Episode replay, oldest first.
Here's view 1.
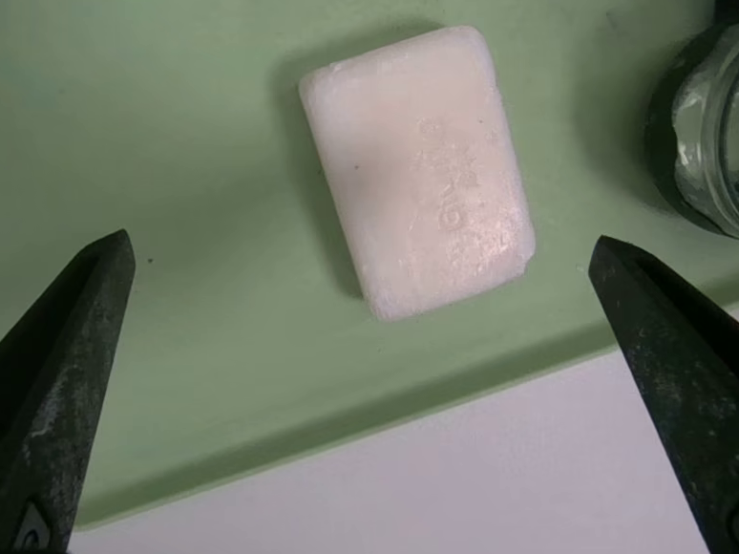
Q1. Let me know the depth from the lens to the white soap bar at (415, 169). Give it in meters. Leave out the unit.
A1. 0.194

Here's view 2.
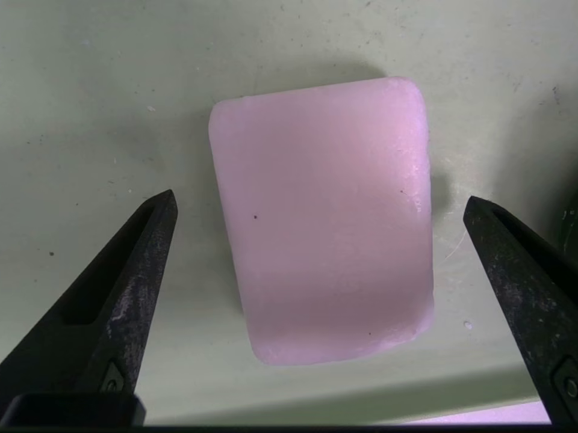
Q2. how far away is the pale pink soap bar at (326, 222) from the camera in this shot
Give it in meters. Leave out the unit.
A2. 0.109

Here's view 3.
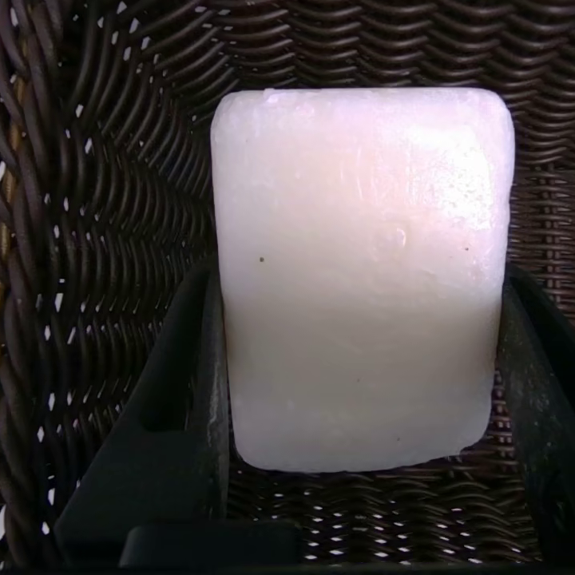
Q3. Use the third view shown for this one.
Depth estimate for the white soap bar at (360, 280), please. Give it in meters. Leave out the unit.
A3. 0.112

